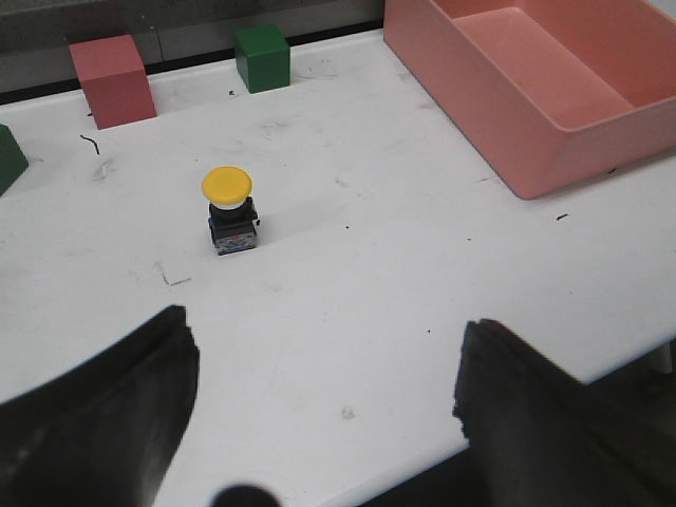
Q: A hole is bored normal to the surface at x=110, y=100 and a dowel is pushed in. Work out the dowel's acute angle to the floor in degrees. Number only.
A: 1
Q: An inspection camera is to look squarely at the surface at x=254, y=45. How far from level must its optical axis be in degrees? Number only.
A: 87
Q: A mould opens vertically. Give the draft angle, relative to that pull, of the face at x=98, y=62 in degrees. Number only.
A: 88
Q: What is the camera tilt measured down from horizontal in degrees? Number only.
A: 55
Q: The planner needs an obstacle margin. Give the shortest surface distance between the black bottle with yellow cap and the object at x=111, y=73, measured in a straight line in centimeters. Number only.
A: 16.1
